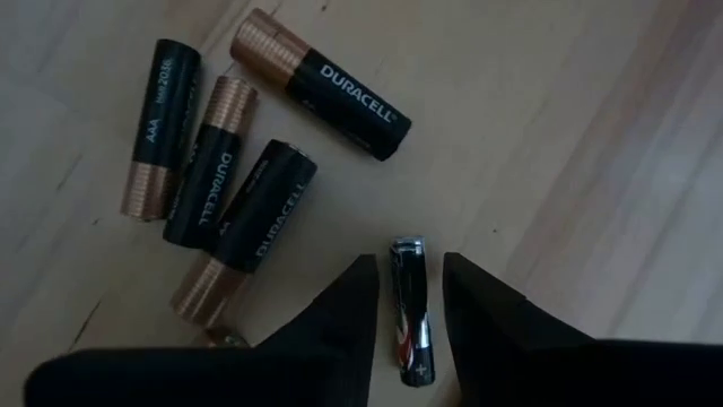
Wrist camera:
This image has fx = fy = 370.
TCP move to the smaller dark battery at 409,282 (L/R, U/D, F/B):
0.2 cm to the right, 0.1 cm down, 0.6 cm back
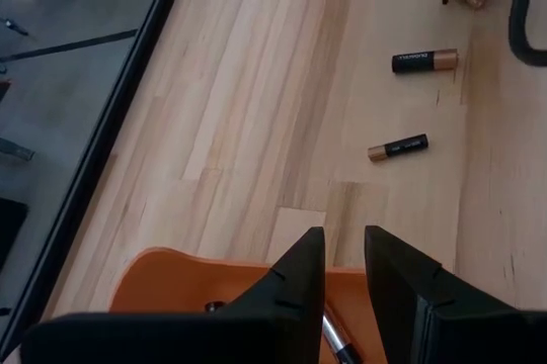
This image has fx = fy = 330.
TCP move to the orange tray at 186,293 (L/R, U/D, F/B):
9.9 cm to the left, 9.7 cm down, 9.6 cm forward
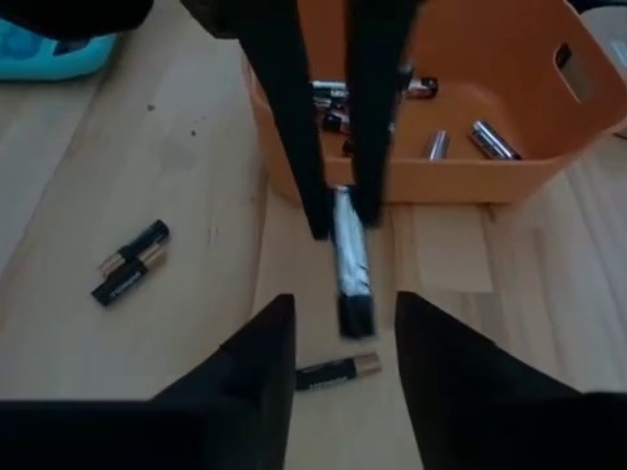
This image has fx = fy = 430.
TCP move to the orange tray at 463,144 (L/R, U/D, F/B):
10.9 cm to the right, 1.2 cm up, 20.9 cm forward
